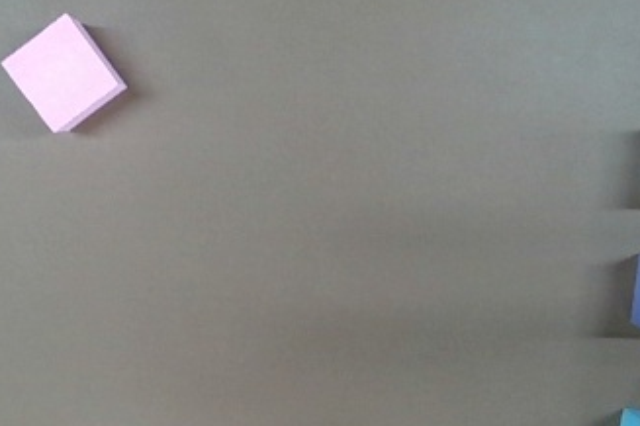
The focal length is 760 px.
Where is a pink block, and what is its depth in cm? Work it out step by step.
Location: (59, 69)
Opposite edges: (36, 37), (92, 112)
Size in the image = √((92 - 36)² + (112 - 37)²) = 94 px
Actual size ≈ 6.6 cm
Depth = focal length · actual size / size in the image = 760 · 6.6 / 94 = 53.4 cm
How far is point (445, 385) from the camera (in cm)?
64.7
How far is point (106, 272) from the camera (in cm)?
63.0
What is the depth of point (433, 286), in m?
0.634
